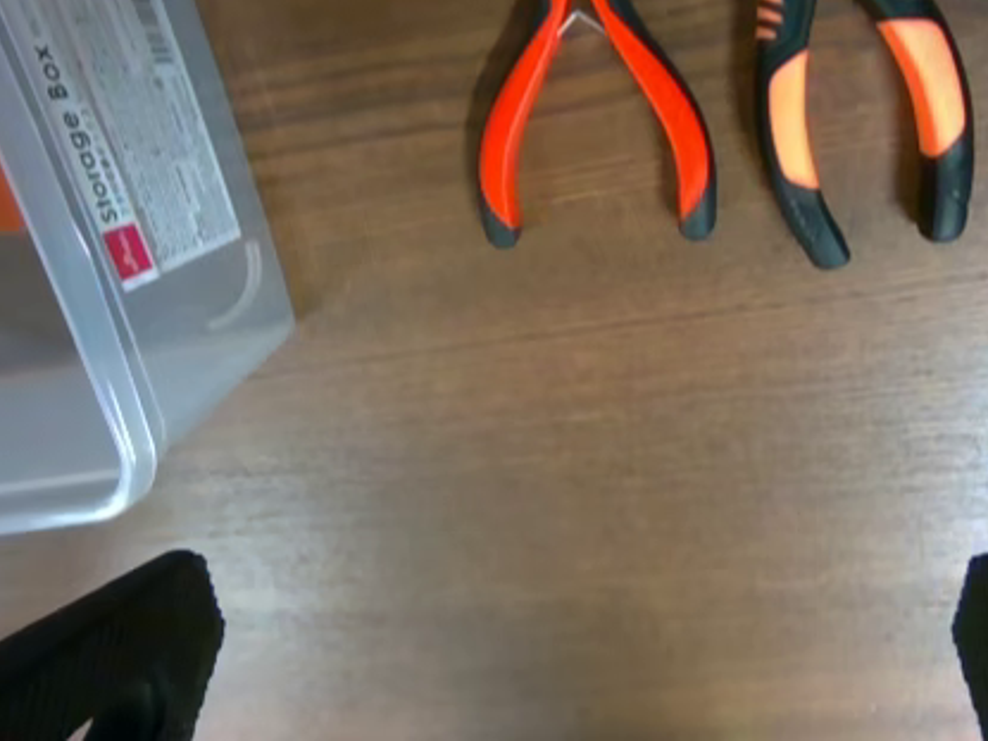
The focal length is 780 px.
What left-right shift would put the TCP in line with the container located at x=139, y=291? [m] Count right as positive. -0.11
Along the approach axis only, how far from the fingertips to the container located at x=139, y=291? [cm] 10
